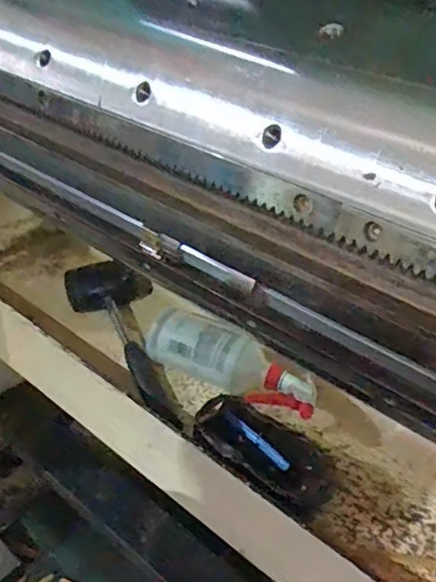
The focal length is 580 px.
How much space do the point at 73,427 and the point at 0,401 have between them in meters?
0.131

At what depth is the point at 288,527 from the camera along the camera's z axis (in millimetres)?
612

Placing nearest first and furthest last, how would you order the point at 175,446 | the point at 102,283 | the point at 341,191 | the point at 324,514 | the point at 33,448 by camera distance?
the point at 341,191 < the point at 324,514 < the point at 175,446 < the point at 102,283 < the point at 33,448

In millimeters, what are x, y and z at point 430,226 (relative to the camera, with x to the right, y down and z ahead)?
(96, -29, 257)

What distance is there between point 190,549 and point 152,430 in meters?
0.422

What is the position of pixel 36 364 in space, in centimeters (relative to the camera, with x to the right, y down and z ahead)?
(-30.8, 12.6, 99.3)

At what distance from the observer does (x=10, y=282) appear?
0.838 m

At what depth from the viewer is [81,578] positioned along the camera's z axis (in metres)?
0.893

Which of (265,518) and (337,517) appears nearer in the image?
(337,517)

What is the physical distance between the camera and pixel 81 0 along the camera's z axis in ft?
3.236

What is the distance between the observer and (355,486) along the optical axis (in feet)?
1.882

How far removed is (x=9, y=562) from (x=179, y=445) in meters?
0.476

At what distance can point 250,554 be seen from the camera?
59.2 cm

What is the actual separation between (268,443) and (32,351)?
536 mm

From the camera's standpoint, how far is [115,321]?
78.1 centimetres

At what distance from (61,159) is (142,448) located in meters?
0.539

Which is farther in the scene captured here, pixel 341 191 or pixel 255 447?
pixel 255 447

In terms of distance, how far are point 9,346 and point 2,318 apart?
6.6 cm

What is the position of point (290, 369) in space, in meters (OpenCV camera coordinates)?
(0.083, 0.091, 0.658)

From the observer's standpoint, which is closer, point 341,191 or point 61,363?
point 341,191

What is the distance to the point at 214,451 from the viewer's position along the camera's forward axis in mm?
546

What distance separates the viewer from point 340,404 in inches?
26.03

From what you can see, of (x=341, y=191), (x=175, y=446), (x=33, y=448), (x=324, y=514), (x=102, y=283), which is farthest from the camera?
(x=33, y=448)
